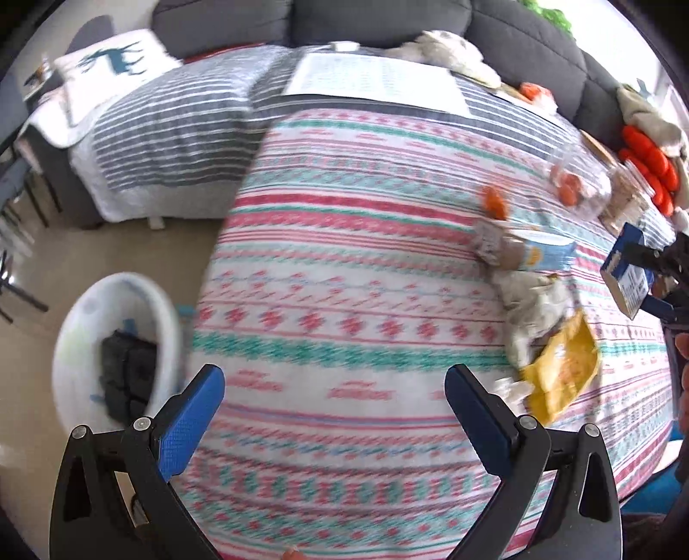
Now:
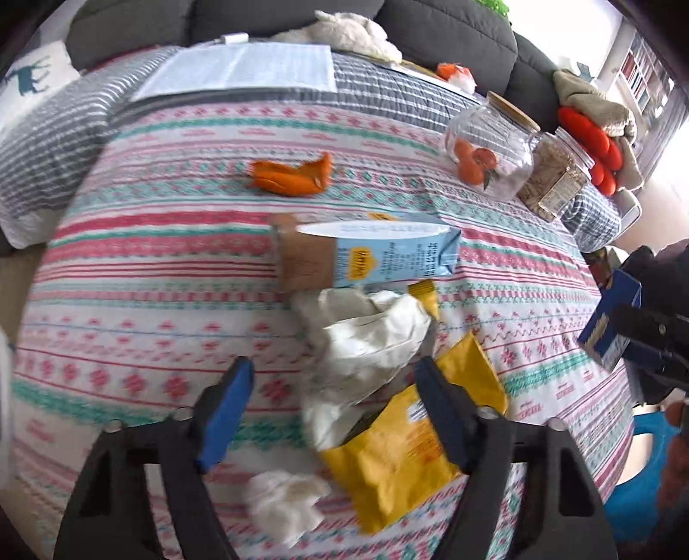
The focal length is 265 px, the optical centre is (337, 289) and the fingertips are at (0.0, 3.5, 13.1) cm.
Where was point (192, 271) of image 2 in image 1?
[419, 249]
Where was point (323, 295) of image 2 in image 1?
[513, 274]
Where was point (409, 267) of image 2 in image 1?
[554, 263]
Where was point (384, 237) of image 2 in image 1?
[545, 242]
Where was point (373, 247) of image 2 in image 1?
[540, 247]
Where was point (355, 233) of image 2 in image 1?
[534, 238]
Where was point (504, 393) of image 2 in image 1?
[599, 350]
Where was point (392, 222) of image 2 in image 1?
[541, 232]
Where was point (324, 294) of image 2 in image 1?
[514, 273]
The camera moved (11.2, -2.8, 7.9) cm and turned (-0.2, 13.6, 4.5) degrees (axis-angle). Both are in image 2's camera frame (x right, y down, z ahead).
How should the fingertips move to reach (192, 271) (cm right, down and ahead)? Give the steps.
In image 1: (419, 249)
Lens distortion: too large to triangulate
Depth by eye ≈ 15.7 cm
Right of the camera ≈ -9.7 cm
Down from the camera ≈ -1.2 cm
Offset = (right, down, depth) - fingertips = (-9.7, -1.2, 15.7) - (0.0, 3.5, 13.1) = (-9.7, -4.7, 2.6) cm
Is that point where the fingertips would close? no
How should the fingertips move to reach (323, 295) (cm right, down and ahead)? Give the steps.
In image 1: (513, 274)
Lens distortion: too large to triangulate
Depth by eye ≈ 14.4 cm
Right of the camera = (x - centre x) * depth / focal length = (323 - 337) * 14.4 / 265 = -0.8 cm
Down from the camera = (y - centre y) * depth / focal length = (295 - 289) * 14.4 / 265 = 0.3 cm
Offset = (right, down, depth) - fingertips = (-0.8, 0.3, 14.4) - (0.0, 3.5, 13.1) = (-0.8, -3.2, 1.3) cm
Is that point where the fingertips would close? no
